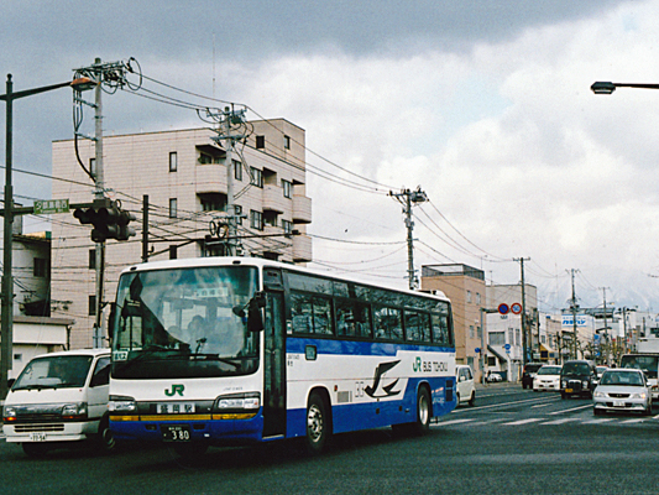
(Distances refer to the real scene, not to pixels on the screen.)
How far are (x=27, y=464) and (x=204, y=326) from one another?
13.0 feet

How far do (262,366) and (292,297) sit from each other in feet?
5.65

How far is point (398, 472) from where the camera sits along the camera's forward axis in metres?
12.0

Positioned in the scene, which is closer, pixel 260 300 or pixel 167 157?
pixel 260 300

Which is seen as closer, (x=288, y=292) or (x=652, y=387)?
(x=288, y=292)

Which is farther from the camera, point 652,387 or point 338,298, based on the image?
point 652,387

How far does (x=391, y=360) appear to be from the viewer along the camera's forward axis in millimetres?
17533

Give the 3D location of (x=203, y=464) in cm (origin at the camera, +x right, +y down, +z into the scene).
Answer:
(-196, 337, 1357)

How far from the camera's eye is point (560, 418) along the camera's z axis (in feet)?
84.6

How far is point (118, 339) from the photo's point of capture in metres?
13.1

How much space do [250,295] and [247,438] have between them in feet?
6.77

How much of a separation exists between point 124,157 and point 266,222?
11.2m

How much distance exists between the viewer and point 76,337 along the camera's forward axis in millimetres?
59650

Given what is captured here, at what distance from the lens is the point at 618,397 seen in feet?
92.3

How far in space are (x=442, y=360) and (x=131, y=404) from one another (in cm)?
986

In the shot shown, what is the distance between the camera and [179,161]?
192ft

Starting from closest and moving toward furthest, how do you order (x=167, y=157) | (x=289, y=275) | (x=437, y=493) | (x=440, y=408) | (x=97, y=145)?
(x=437, y=493)
(x=289, y=275)
(x=440, y=408)
(x=97, y=145)
(x=167, y=157)

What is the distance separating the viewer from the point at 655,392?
34378 millimetres

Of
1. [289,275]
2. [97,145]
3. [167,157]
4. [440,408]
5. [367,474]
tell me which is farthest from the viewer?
[167,157]

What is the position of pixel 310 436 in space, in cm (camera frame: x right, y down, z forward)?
(-30, 307, 1422)

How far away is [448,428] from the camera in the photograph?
21.1 meters

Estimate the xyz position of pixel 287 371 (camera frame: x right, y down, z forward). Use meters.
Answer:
(-0.65, 1.91, 13.42)

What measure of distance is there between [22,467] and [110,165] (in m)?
49.2
